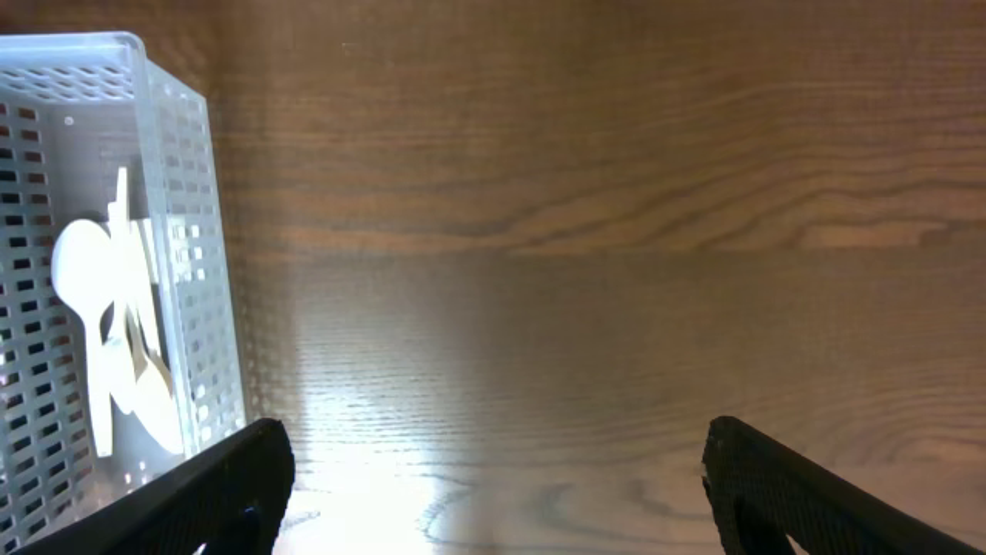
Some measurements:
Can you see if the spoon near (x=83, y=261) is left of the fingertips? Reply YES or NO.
YES
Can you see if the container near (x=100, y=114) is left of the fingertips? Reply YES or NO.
YES
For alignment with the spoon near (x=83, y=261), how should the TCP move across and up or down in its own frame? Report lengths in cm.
It's 27.4 centimeters left and 5.9 centimeters down.
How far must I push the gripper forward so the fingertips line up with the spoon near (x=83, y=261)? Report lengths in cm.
About 23.4 centimeters along the axis.
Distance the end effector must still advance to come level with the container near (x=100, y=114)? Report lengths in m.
About 0.274 meters, forward only.
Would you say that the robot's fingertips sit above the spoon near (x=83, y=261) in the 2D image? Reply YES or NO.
NO.
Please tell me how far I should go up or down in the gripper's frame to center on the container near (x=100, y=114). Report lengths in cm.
It's 3.1 centimeters up.
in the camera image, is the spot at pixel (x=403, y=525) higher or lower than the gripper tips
In the camera image, the spot at pixel (x=403, y=525) appears lower than the gripper tips.
